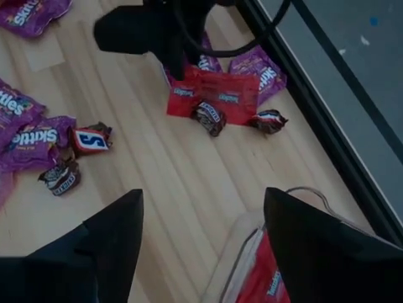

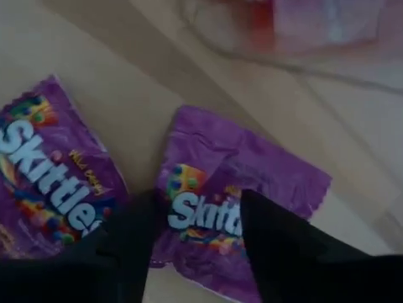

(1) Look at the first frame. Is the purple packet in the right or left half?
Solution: left
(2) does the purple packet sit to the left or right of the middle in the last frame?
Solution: left
